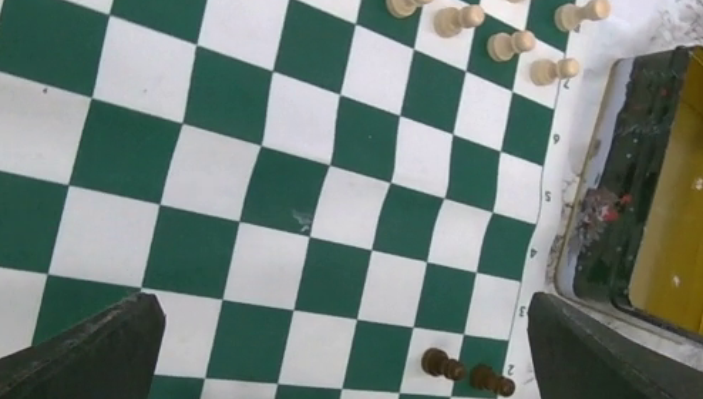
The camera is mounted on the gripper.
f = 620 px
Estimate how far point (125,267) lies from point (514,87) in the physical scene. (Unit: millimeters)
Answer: Straight-line distance, point (514,87) to point (125,267): 241 millimeters.
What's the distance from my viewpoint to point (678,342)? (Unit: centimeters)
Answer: From where the picture was taken, point (678,342) is about 46.2 centimeters away.
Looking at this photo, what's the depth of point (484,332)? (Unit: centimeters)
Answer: Point (484,332) sits 36.5 centimeters from the camera.
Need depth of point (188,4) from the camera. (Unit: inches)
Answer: The camera is separated from point (188,4) by 10.9 inches.
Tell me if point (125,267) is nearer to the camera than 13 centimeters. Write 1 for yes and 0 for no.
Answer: 0
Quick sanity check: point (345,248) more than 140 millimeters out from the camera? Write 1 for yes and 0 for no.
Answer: 1
